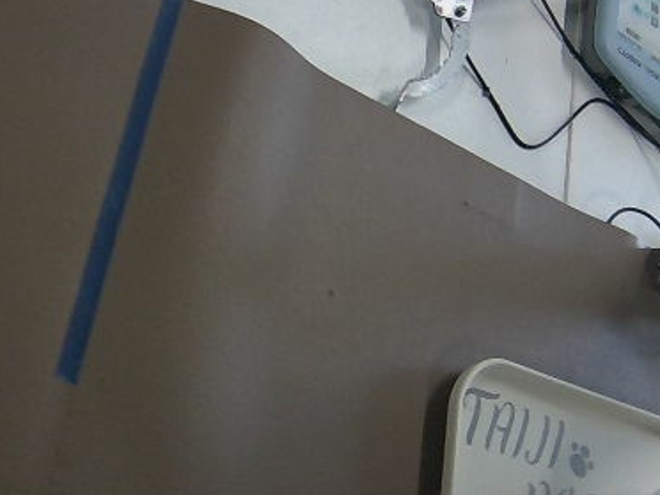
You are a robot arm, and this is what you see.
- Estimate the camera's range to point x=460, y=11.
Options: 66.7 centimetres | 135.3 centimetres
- 66.7 centimetres
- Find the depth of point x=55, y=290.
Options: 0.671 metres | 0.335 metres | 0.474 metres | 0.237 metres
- 0.335 metres
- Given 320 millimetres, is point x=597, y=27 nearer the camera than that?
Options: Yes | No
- No
